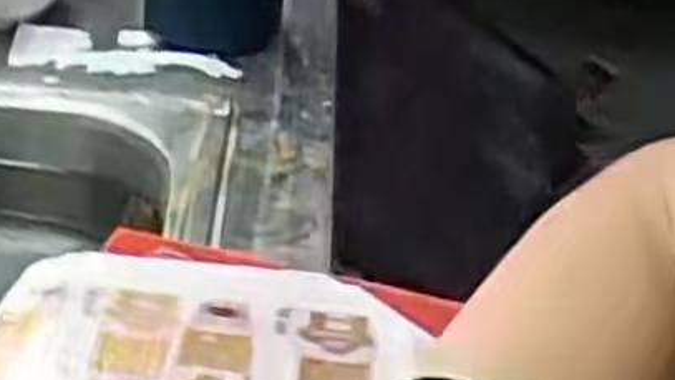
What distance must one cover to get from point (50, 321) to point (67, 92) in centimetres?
28.7

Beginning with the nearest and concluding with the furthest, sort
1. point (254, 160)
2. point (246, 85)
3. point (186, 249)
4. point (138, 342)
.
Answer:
1. point (138, 342)
2. point (186, 249)
3. point (254, 160)
4. point (246, 85)

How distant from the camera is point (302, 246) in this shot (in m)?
0.714

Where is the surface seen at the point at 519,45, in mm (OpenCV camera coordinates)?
(437, -348, 2901)

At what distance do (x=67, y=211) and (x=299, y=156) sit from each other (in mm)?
191

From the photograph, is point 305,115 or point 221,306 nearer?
point 221,306

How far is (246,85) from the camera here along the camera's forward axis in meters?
0.903

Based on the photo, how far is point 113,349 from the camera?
58.7 cm

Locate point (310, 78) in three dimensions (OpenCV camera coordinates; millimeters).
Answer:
(-20, -85, 906)

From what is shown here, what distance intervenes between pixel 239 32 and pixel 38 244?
271mm

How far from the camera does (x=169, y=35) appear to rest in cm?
95.8

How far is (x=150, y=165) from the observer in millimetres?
820

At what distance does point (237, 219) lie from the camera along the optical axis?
719 mm

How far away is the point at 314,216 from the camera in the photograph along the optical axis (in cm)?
73.0

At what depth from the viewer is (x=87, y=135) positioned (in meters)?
0.839

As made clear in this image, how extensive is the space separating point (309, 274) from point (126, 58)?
1.107ft

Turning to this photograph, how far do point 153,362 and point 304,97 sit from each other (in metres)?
0.346

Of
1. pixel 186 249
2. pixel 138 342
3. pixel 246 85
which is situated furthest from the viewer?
pixel 246 85

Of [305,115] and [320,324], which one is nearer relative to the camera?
[320,324]

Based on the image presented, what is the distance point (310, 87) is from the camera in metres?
0.894

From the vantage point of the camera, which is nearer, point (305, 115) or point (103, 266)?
point (103, 266)

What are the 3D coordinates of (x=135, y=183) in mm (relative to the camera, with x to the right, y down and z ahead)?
(-142, -4, 827)

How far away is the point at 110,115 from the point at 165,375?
0.311 meters
